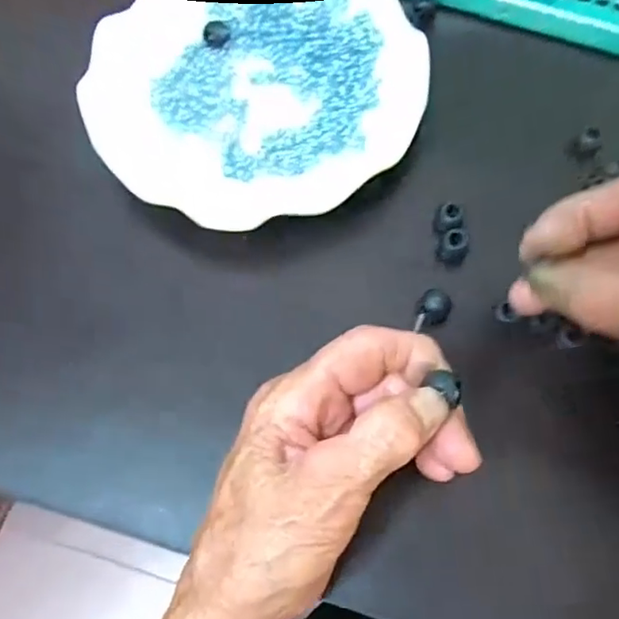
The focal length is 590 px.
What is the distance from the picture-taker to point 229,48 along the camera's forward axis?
0.350m

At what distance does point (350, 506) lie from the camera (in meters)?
0.194

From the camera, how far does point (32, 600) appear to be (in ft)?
3.327

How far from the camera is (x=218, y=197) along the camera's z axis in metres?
0.301

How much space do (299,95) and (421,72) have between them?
0.069 meters

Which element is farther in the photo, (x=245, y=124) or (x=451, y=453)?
(x=245, y=124)

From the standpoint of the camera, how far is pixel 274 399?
0.218m

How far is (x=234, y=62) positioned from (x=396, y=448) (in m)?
0.254

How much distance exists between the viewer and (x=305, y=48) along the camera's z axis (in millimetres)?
344

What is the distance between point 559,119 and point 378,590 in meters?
0.298

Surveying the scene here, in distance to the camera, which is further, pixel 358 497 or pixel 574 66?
pixel 574 66

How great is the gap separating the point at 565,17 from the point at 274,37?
0.569 ft

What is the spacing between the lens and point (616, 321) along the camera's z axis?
20.0 centimetres

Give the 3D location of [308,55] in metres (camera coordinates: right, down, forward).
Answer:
(-0.001, -0.148, 0.343)

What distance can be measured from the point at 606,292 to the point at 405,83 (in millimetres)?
175

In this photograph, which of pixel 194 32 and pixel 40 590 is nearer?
pixel 194 32

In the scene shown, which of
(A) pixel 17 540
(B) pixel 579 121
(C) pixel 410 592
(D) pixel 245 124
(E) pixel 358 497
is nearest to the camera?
(E) pixel 358 497

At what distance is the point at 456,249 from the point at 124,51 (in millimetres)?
222

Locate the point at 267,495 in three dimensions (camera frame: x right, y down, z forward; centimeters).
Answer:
(-1.4, 6.3, 20.0)

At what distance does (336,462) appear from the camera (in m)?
0.198

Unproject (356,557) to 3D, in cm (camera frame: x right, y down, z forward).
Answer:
(2.0, 10.7, 25.5)

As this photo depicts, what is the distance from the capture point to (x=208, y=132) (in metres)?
0.329

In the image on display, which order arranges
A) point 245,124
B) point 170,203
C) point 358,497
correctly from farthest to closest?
point 245,124, point 170,203, point 358,497
